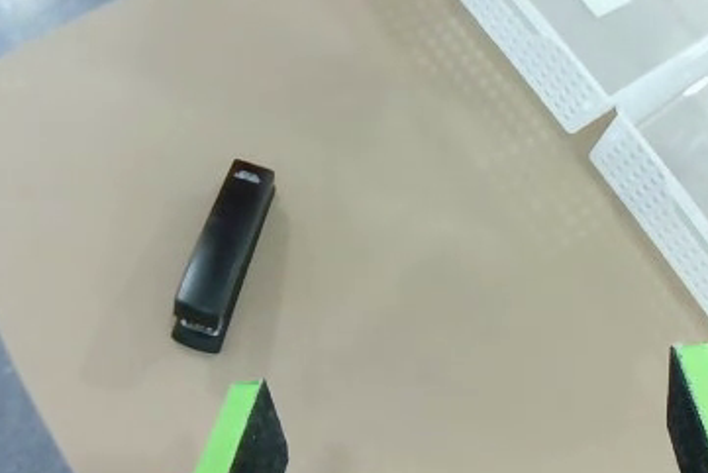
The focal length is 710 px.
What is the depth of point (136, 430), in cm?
39.5
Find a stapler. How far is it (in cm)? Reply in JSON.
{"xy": [224, 254], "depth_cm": 40.2}
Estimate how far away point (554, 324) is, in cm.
48.9
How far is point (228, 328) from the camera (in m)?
0.436
